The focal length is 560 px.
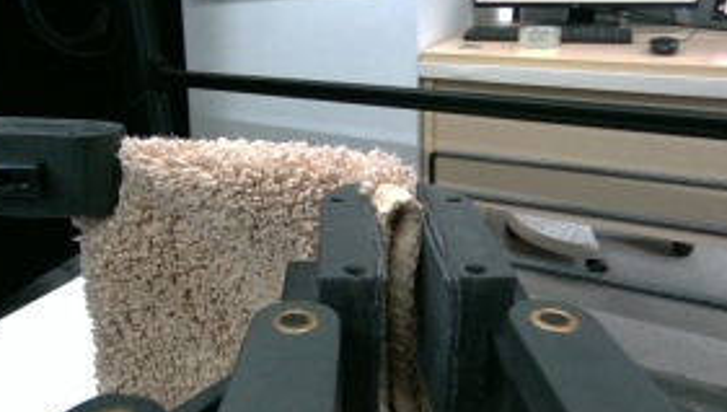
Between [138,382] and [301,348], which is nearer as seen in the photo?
[301,348]

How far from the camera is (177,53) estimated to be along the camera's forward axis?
64.74 inches

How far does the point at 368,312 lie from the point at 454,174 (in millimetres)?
1547

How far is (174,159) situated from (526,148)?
1392 millimetres

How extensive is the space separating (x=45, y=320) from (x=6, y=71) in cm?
104.4

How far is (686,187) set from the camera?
1.31 metres

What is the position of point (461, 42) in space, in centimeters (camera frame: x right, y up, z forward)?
(27.1, 45.1, 155.5)

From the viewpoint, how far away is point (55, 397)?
1.683ft

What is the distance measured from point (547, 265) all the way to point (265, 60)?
1102 millimetres

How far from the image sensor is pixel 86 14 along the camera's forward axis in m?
1.52

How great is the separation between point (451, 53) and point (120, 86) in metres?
0.99

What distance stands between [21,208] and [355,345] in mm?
124

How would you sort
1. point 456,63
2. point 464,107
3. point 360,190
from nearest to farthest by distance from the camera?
point 360,190 < point 464,107 < point 456,63

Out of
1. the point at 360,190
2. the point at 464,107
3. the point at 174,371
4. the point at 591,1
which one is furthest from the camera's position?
the point at 591,1

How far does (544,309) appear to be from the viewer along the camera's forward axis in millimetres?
73

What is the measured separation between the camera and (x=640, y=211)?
1381 millimetres

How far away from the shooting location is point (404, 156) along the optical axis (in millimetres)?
1603

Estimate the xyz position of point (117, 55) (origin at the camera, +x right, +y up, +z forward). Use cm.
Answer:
(-71.2, 43.5, 159.0)

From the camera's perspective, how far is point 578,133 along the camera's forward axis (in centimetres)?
137.9

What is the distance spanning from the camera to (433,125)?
5.106 ft

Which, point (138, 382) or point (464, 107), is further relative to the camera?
point (464, 107)

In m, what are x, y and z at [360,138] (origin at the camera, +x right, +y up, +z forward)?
(-0.009, 0.197, 1.643)

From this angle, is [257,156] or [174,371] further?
[174,371]
